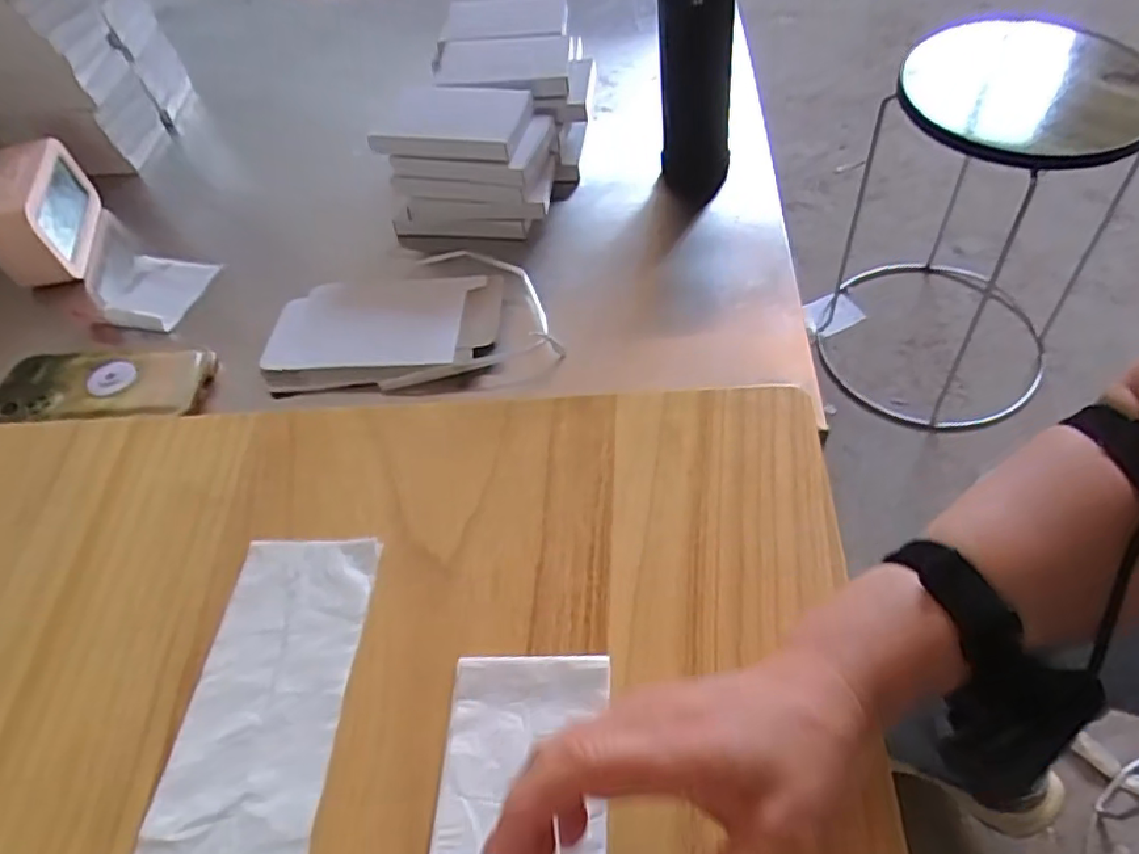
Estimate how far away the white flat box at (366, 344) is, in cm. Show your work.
Edge pixels: (265, 344), (500, 322)
Actual span ~ 19.8 cm
Span in the image = sqrt((500 - 265)**2 + (344 - 322)**2) = 236 px
Focal length ~ 740 px
Distance = focal length * actual span / span in the image = 740 * 19.8 / 236 = 62.1 cm
